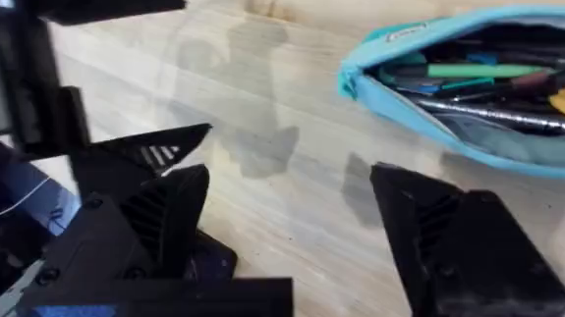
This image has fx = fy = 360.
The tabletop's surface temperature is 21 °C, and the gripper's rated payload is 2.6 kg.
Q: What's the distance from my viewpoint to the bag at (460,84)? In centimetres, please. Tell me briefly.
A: It's roughly 29cm from the lens.
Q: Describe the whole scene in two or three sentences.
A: A black gripper with ridged fingers is held over a light wooden surface. An open light blue pouch filled with pens sits at the upper right, and shadows fall across the wood. Some dark and blue items are blurred at the lower left.
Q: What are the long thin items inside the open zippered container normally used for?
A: They look like pens or markers, which are normally used for writing or drawing.
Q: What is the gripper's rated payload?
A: 2.6 kg
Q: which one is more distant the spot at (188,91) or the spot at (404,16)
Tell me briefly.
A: The spot at (188,91) is further away.
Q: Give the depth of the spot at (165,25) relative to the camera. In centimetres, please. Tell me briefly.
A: Maybe 50cm.
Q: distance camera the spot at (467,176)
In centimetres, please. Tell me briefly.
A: Roughly 32cm.
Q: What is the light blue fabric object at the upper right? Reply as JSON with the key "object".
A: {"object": "pencil case"}
